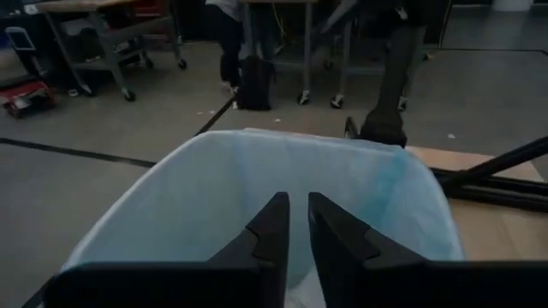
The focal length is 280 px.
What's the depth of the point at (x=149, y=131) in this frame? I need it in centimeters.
250.7 cm
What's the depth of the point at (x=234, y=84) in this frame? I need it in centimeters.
288.1 cm
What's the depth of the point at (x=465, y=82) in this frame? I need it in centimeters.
298.1 cm
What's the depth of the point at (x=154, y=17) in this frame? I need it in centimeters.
354.0 cm
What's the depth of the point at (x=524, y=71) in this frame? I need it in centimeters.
313.6 cm
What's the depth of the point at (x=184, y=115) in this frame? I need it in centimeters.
272.7 cm
